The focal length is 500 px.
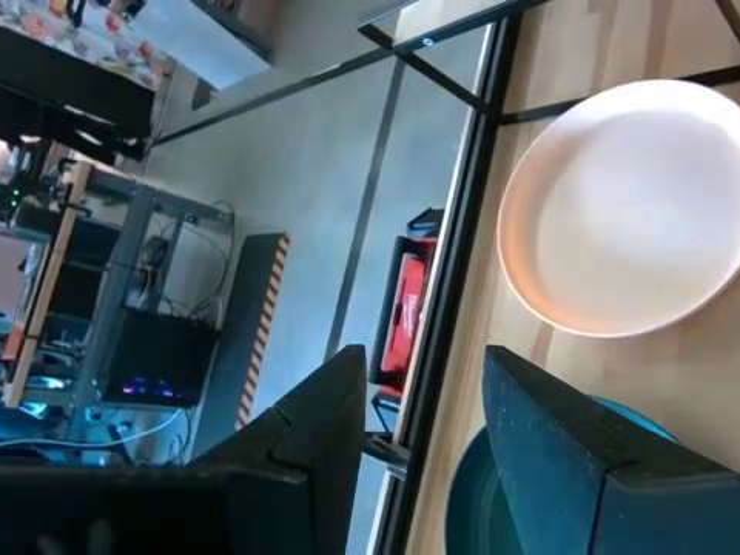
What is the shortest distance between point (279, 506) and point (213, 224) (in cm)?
333.1

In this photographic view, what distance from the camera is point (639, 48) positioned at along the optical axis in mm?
380

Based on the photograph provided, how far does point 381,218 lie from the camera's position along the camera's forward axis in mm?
2012

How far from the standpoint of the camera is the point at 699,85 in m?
0.318

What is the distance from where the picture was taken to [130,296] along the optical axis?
2.942 metres

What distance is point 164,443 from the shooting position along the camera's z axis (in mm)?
3086

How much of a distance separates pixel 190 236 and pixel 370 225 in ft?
5.218

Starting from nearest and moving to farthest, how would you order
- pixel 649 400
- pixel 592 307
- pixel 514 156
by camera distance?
pixel 649 400, pixel 592 307, pixel 514 156

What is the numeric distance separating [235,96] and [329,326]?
7.564ft

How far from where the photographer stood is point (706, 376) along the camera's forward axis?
0.964 feet

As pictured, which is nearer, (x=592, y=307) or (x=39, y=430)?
(x=592, y=307)

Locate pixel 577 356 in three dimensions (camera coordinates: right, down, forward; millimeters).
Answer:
(151, 58, 358)

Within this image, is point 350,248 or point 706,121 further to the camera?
point 350,248

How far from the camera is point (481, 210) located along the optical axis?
1.511 ft

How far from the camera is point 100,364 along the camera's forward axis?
2.647 meters

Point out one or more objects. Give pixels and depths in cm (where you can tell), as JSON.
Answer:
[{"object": "peach plate", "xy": [637, 202], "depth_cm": 35.2}, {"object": "dark green plate", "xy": [498, 501]}]

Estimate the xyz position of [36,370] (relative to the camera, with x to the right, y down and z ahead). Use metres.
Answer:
(-1.812, 0.507, 2.742)

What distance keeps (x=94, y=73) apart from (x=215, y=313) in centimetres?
308.6
